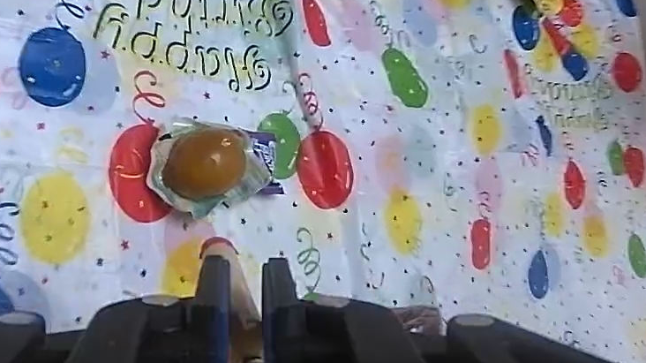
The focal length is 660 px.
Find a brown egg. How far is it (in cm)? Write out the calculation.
Pixel: (206, 163)
Edges: (165, 163), (245, 165)
Span in the image = sqrt((245 - 165)^2 + (165 - 163)^2) = 80 px
True span ≈ 4.3 cm
Depth = focal length * true span / span in the image = 660 * 4.3 / 80 = 35.5 cm
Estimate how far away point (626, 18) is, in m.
0.674
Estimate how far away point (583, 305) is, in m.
0.570
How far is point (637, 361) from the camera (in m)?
0.566
